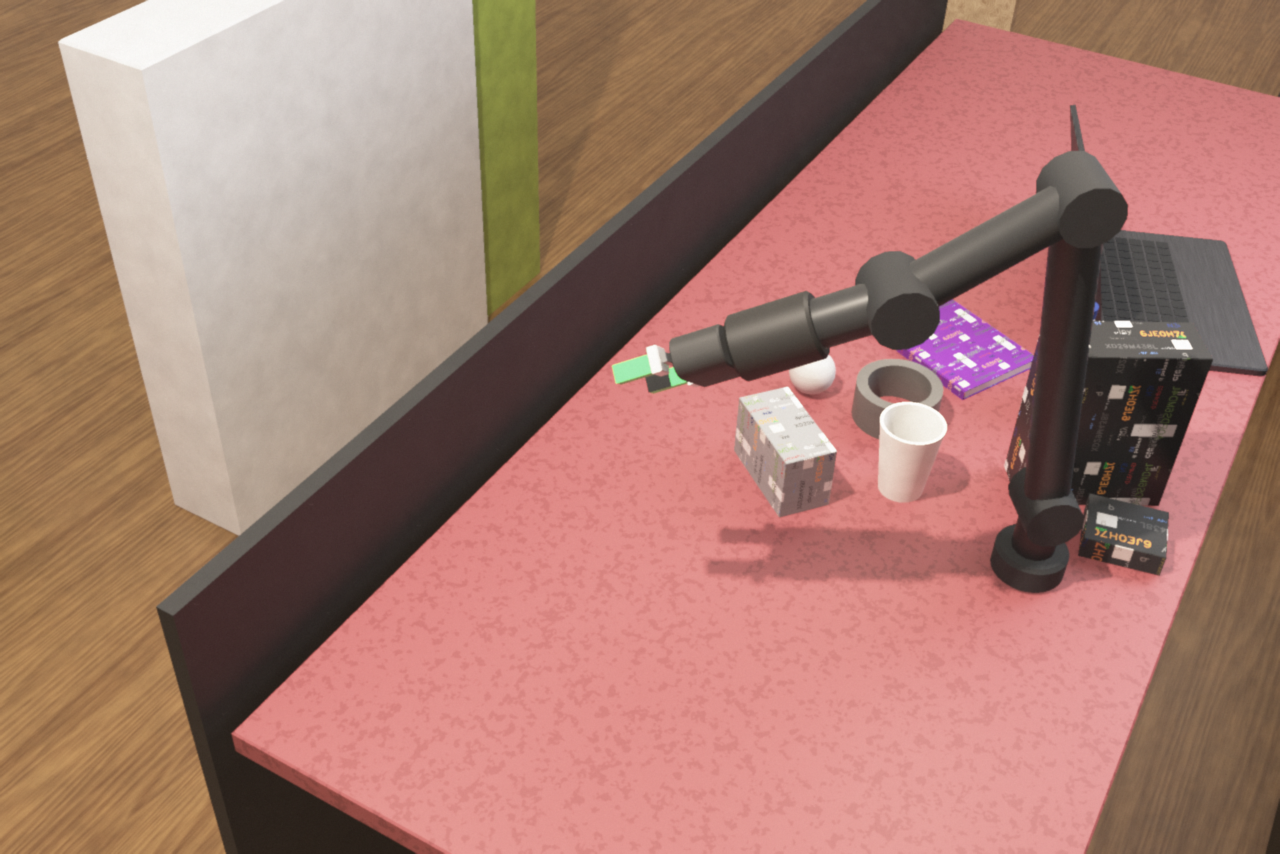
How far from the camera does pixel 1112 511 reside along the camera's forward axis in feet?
4.954

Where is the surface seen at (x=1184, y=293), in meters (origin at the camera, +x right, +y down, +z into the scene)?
(0.742, -0.182, 1.876)

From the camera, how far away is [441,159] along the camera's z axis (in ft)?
9.419

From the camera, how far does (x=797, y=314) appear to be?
117.6 cm

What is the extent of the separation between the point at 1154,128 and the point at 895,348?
134.4cm

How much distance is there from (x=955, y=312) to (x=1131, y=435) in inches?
15.10

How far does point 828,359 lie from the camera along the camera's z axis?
1670 millimetres

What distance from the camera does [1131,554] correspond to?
1.469m

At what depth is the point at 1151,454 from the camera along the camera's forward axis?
59.46 inches

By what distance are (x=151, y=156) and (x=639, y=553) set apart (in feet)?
3.925

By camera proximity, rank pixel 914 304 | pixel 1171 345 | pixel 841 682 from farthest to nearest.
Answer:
pixel 1171 345, pixel 841 682, pixel 914 304

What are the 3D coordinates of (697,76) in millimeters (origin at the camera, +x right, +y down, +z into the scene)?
(182, -1111, 4364)

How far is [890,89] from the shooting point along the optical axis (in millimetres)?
2354

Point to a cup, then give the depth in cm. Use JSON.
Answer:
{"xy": [907, 458], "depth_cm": 150.0}

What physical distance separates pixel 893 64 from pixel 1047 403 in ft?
4.228

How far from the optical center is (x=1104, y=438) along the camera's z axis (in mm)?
1494

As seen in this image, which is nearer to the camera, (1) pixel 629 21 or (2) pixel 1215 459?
(2) pixel 1215 459

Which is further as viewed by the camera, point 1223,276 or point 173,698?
point 173,698
